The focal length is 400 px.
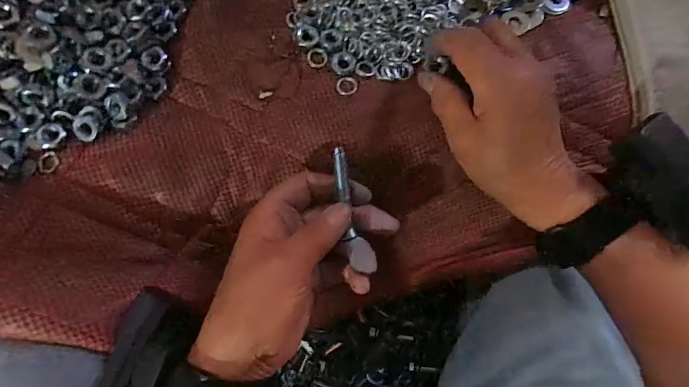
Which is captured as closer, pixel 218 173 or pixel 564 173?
pixel 564 173

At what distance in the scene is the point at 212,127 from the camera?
27.5cm

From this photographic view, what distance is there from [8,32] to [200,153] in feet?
0.430

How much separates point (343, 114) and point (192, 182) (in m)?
0.114

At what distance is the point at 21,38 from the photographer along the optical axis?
0.795 feet

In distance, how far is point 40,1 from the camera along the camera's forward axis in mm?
257

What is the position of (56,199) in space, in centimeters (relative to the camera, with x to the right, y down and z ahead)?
(-18.4, 0.4, 25.4)

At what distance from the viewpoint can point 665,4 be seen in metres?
0.286

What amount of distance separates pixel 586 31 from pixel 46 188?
0.390 m

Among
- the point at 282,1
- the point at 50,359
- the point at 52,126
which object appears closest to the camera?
the point at 50,359

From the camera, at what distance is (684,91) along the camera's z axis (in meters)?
0.279

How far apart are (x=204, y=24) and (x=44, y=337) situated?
0.220 metres

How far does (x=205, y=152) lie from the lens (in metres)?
0.273

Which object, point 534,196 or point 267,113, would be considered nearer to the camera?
point 534,196

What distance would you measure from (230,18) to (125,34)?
70 millimetres

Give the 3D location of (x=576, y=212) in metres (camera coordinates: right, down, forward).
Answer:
(0.135, 0.011, 0.232)

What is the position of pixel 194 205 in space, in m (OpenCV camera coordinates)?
(-0.102, 0.008, 0.270)

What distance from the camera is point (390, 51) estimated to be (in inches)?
11.08

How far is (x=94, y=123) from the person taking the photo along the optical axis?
25.6 centimetres

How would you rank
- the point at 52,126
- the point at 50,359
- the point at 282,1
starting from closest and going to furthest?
the point at 50,359
the point at 52,126
the point at 282,1

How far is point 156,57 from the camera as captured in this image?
271mm

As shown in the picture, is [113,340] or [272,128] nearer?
[113,340]

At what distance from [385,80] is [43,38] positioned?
218 mm
